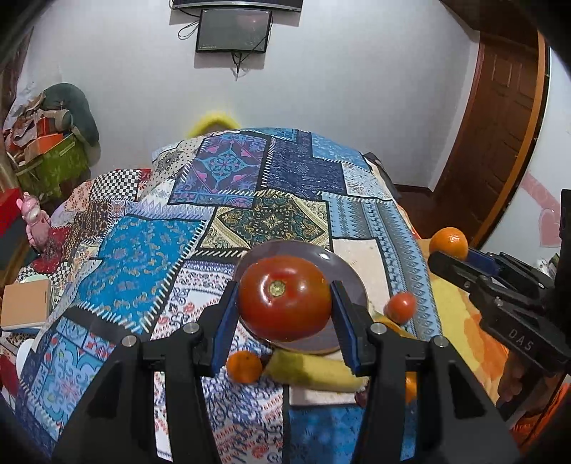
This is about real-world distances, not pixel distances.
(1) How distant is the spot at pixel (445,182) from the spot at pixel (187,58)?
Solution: Roughly 241.7 centimetres
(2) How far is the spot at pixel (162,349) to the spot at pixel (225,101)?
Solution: Roughly 138.4 centimetres
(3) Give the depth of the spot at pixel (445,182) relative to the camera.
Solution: Roughly 177.7 centimetres
